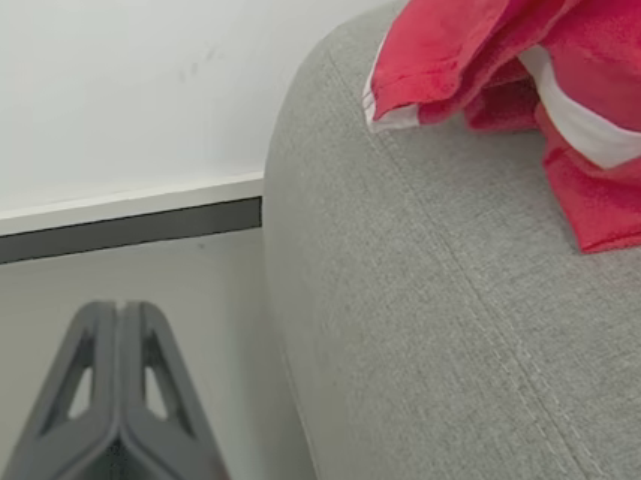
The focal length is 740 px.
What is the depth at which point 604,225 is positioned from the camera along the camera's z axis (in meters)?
0.27

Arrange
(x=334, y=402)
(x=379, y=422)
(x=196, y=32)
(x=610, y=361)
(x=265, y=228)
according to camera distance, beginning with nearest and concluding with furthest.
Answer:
(x=610, y=361), (x=379, y=422), (x=334, y=402), (x=265, y=228), (x=196, y=32)

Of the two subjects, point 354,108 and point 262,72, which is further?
point 262,72

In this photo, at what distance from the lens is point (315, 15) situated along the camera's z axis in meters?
0.70

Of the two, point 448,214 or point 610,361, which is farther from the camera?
point 448,214

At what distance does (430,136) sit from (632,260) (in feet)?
0.37

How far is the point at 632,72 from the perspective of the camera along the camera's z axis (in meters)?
0.24

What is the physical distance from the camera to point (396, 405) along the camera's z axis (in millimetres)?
300

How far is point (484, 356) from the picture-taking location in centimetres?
27.1

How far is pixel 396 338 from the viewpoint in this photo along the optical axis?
309 mm

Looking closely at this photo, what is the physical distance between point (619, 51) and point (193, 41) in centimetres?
51.1

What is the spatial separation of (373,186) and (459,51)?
0.253ft

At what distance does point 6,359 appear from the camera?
0.67 meters

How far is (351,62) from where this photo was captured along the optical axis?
1.416 ft

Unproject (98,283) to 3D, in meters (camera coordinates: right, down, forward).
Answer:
(-0.235, 0.045, 0.760)

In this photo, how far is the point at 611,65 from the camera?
242mm

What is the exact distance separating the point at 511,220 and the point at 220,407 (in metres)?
0.40

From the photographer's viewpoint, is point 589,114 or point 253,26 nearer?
point 589,114

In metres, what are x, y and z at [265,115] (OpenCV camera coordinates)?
(-0.057, -0.125, 0.755)

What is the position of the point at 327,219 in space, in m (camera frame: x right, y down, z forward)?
(0.002, -0.011, 0.383)

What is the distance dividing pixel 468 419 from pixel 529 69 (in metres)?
0.12

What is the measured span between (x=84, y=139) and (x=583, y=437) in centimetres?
59.7

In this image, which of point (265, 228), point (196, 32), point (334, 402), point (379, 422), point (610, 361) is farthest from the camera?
point (196, 32)
